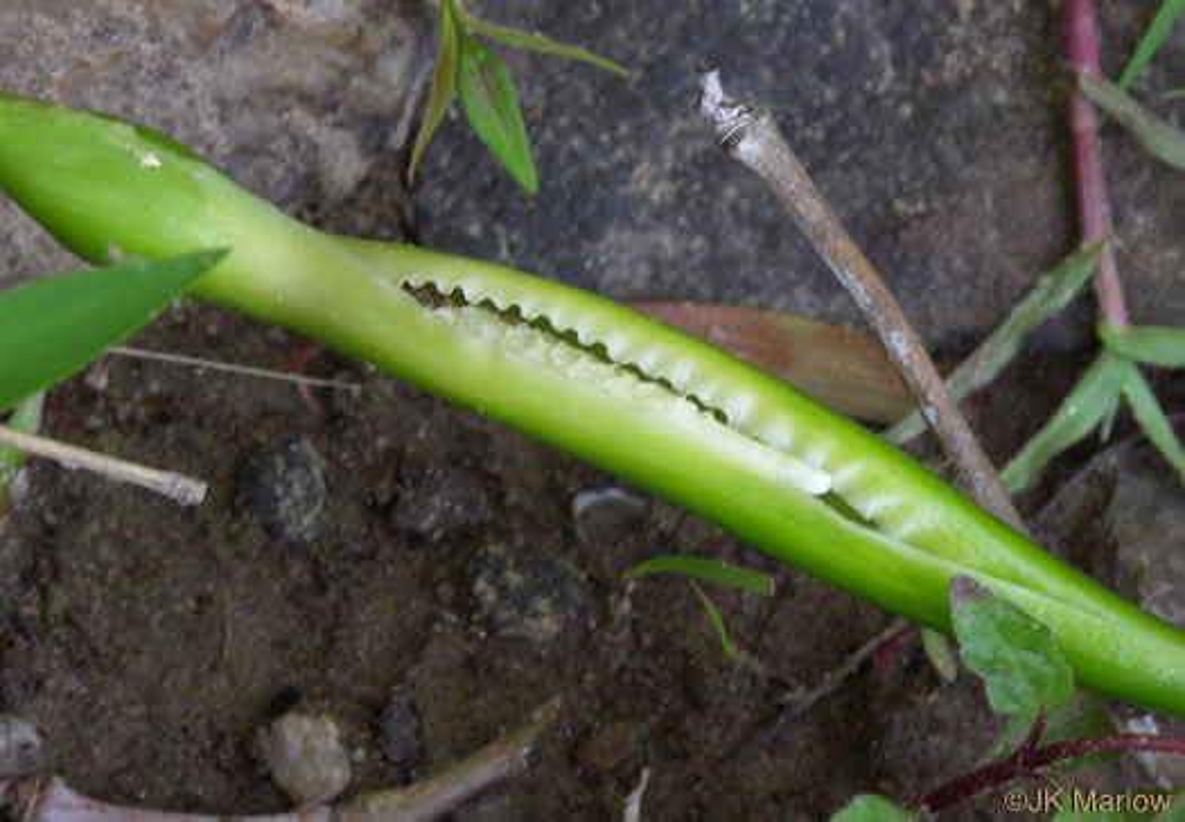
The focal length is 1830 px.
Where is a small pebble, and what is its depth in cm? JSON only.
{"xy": [527, 592], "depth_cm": 23.6}
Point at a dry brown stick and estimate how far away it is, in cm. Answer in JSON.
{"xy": [858, 283], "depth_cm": 20.5}
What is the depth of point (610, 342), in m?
0.198
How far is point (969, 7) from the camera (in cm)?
24.8
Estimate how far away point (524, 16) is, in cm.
24.1
